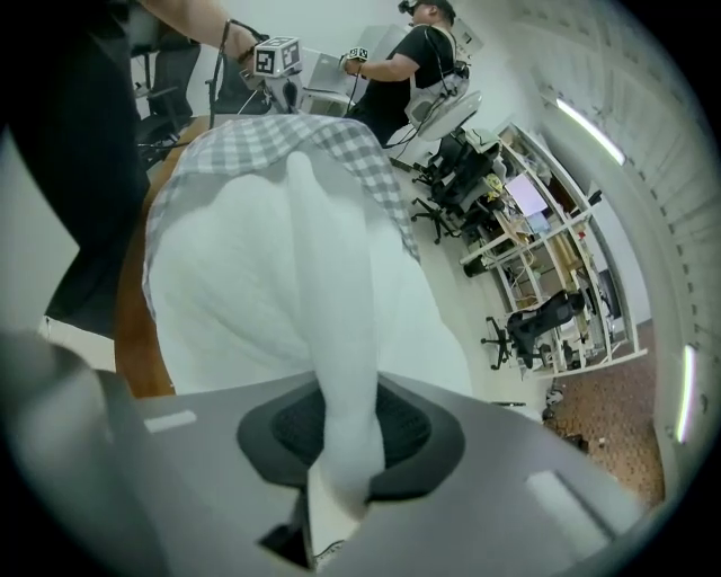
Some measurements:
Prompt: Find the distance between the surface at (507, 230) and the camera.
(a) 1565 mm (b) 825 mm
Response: (a) 1565 mm

